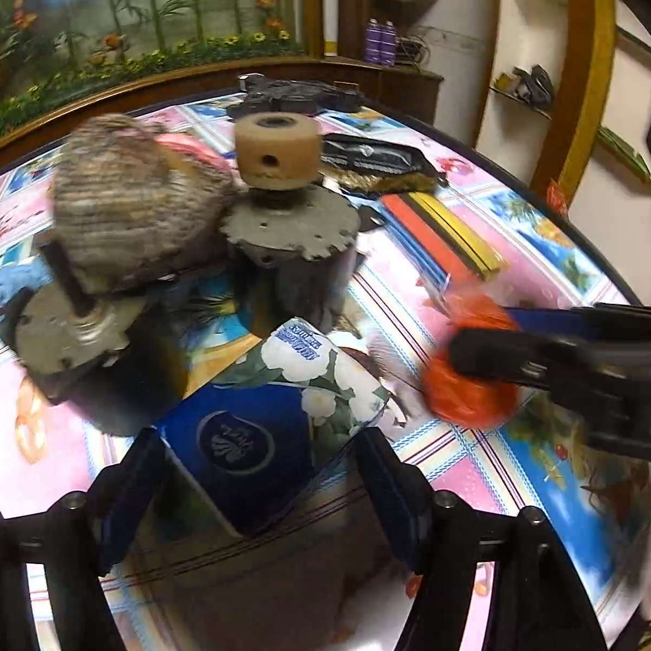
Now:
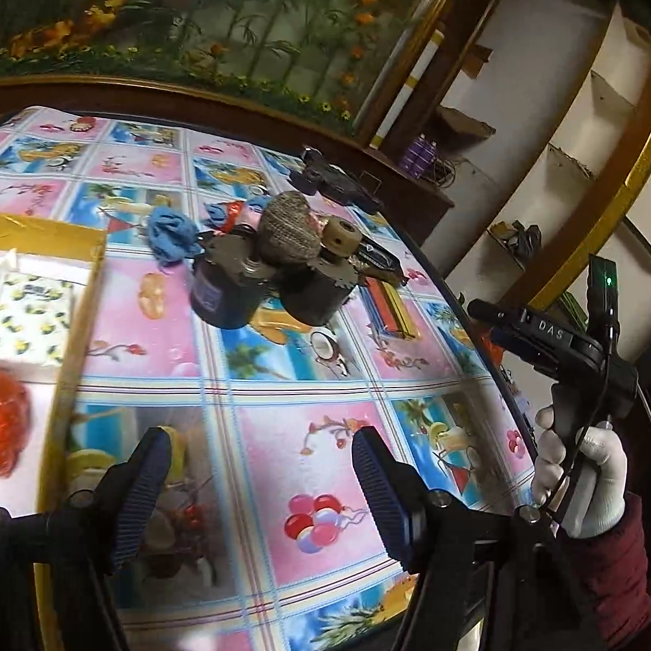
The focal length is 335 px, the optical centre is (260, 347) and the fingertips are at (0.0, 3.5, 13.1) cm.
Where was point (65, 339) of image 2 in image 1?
out of view
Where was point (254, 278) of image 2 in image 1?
[90, 361]
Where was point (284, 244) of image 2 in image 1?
[97, 252]
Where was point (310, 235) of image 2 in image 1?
[146, 191]
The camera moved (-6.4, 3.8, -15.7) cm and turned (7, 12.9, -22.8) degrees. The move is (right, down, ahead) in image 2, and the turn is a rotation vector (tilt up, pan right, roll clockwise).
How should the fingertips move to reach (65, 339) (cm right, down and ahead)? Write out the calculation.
Same point in image 1: out of view, so can't triangulate
Depth ≈ 18.0 cm
Right of the camera ≈ -11.9 cm
Down from the camera ≈ -0.5 cm
Offset = (right, down, depth) - fingertips = (-11.9, -0.5, 18.0) - (0.0, 3.5, 13.1) = (-11.9, -4.0, 4.9) cm
Between the fingers? no
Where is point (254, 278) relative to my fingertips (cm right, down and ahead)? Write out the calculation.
Same point in image 1: (90, 361)
Lens distortion: large, but it mostly cancels out here
With the camera's turn undone = (90, 361) rotated by (-7, -12.9, 22.8) degrees = (-16, 312)
Shift in x = -16 - 254 = -270 px
Pixels from centre = -16 - 260 = -276 px
Depth = (focal length · move right - pixels from centre · move ahead) / shift = (335 · (-6.4) - (-276) · (-15.7)) / (-270) = (-2144 - 4333.2) / (-270) = -6477.2 / (-270) = 24.0 cm
Right of the camera = (x - centre x) · depth / focal length = (254 - 260) · 24.0 / 335 = -0.4 cm
Down from the camera = (y - centre y) · depth / focal length = (278 - 347) · 24.0 / 335 = -4.9 cm
Offset = (right, down, depth) - fingertips = (-0.4, -4.9, 24.0) - (0.0, 3.5, 13.1) = (-0.4, -8.4, 10.9) cm
Between the fingers? no
